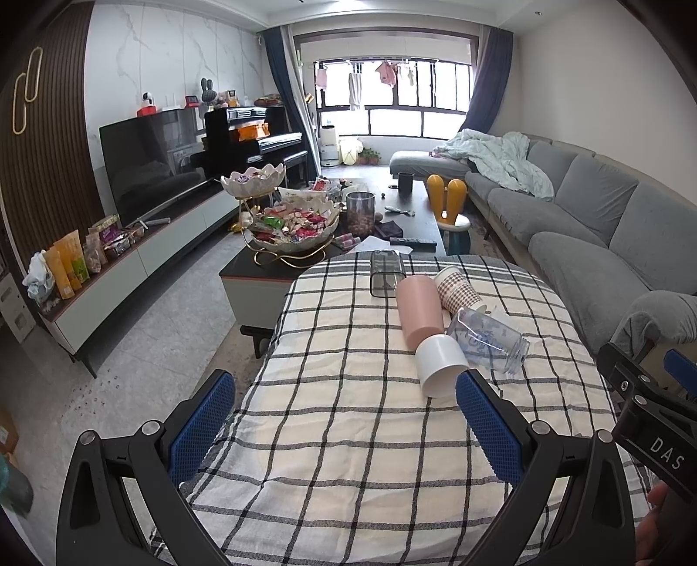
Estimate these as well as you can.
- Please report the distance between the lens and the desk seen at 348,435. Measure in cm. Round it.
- Depth: 29 cm.
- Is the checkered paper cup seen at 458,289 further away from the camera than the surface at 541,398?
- yes
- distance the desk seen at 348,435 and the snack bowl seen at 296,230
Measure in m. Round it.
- approx 0.62 m
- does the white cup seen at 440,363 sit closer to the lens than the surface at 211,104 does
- yes
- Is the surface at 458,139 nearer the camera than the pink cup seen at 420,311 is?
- no
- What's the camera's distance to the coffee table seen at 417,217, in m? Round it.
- It's 1.08 m away.
